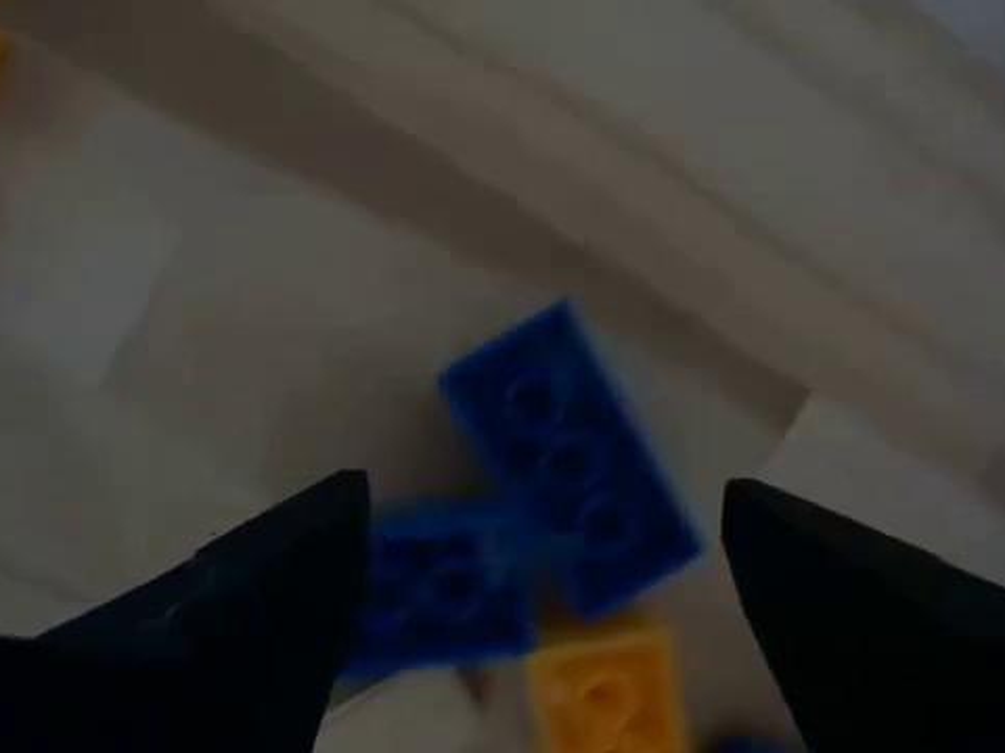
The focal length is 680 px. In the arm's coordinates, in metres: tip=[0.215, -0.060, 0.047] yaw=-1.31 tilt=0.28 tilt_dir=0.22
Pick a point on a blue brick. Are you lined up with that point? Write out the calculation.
Blue brick: at (532, 398)
Where the gripper would land: (536, 450)
Offset right in the picture ≈ 0.000 m
Offset up in the picture ≈ 0.011 m
Picture right, in the arm's axes = (cos(yaw), sin(yaw)) = (cos(-1.31), sin(-1.31)) = (0.258, -0.966)
Picture up, in the arm's axes = (-sin(yaw), cos(yaw)) = (0.966, 0.258)
Move = offset right × picture right + offset up × picture up = 0.000 × (0.258, -0.966) + 0.011 × (0.966, 0.258) = (0.011, 0.003) m
Goal = tip + move = (0.215, -0.060) + (0.011, 0.003) = (0.226, -0.057) m
Distance to move = √(0.011² + 0.003²) = 0.011 m
Lined up (within 0.02 m)? 0.011 < 0.02, so yes
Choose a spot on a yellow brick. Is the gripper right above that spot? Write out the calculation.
Yellow brick: at (606, 708)
Where the gripper would land: (536, 450)
Offset right in the picture ≈ 0.017 m
Offset up in the picture ≈ -0.061 m
Picture right, in the arm's axes = (cos(yaw), sin(yaw)) = (cos(-1.31), sin(-1.31)) = (0.258, -0.966)
Picture up, in the arm's axes = (-sin(yaw), cos(yaw)) = (0.966, 0.258)
Move = offset right × picture right + offset up × picture up = 0.017 × (0.258, -0.966) + (-0.061) × (0.966, 0.258) = (-0.055, -0.032) m
Goal = tip + move = (0.215, -0.060) + (-0.055, -0.032) = (0.160, -0.092) m
Distance to move = √((-0.055)² + (-0.032)²) = 0.064 m
Lined up (within 0.02 m)? 0.064 ≥ 0.02, so no
